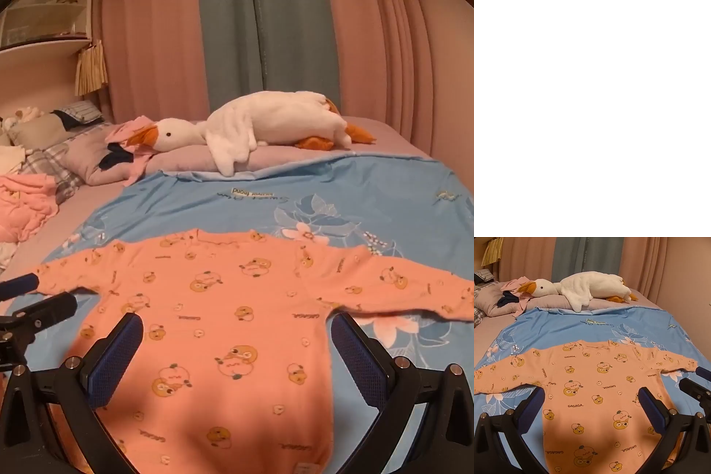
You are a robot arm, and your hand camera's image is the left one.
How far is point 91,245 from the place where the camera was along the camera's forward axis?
451 mm

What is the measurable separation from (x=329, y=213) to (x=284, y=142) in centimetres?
37.4

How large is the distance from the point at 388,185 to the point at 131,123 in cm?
100.7

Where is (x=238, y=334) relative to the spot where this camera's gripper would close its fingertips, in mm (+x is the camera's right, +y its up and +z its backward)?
(-1, -73, -127)

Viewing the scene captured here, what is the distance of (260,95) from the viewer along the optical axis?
2.143ft

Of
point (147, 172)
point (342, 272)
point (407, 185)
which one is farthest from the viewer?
point (147, 172)

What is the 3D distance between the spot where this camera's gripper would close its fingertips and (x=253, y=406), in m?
0.13

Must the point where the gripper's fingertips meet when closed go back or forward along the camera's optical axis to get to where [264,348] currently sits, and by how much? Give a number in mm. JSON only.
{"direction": "forward", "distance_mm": 106}

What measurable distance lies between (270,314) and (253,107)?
0.63 m

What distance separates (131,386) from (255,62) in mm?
1485

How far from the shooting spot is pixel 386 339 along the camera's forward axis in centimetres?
21.2

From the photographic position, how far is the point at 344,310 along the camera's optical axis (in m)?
0.26

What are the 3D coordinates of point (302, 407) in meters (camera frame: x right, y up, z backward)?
(0.065, -0.167, -0.168)

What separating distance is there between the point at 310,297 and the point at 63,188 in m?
1.05

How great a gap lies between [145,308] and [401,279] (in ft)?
1.29

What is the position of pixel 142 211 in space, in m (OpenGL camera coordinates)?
(-0.245, 0.068, -0.546)

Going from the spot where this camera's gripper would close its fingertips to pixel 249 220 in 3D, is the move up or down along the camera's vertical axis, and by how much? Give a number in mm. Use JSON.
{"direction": "up", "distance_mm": 79}

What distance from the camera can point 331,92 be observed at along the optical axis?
42.12 inches

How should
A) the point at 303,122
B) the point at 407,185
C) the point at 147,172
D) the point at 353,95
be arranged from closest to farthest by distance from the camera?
the point at 407,185
the point at 303,122
the point at 147,172
the point at 353,95

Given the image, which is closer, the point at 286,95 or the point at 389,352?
the point at 389,352

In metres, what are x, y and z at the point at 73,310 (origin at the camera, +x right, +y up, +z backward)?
(-0.118, -0.051, -0.124)

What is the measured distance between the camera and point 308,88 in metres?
1.08

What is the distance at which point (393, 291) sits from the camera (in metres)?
0.26

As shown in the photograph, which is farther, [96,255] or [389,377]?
[96,255]

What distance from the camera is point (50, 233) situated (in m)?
0.56

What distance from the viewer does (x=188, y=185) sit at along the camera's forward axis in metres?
0.66

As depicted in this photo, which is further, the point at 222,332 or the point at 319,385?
the point at 222,332
